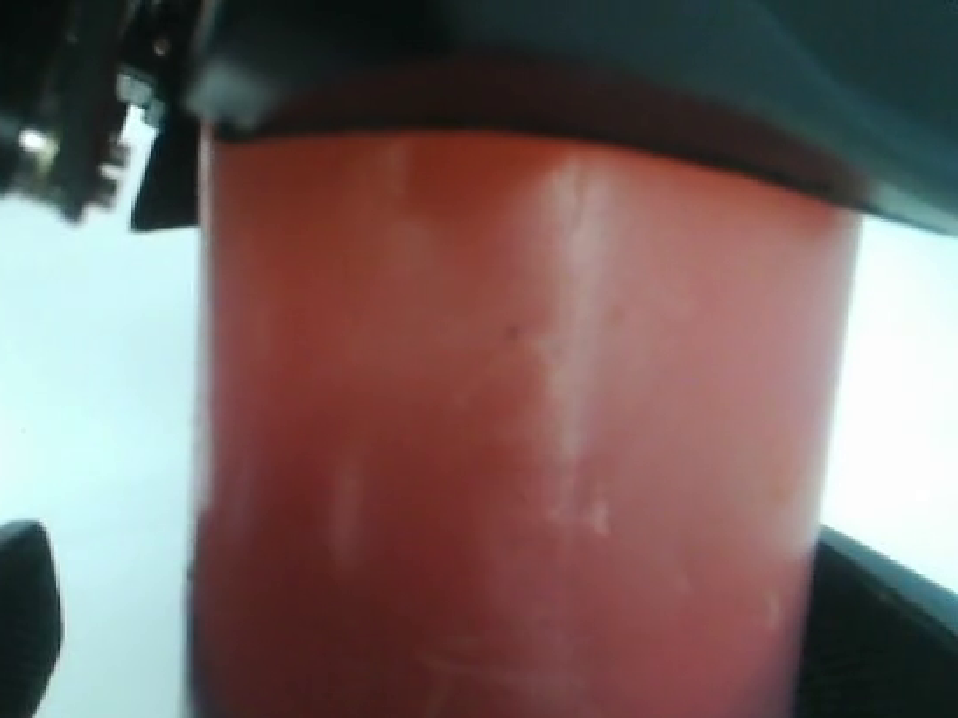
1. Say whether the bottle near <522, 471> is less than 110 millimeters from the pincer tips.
Yes.
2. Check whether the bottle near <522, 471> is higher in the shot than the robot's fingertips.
Yes.
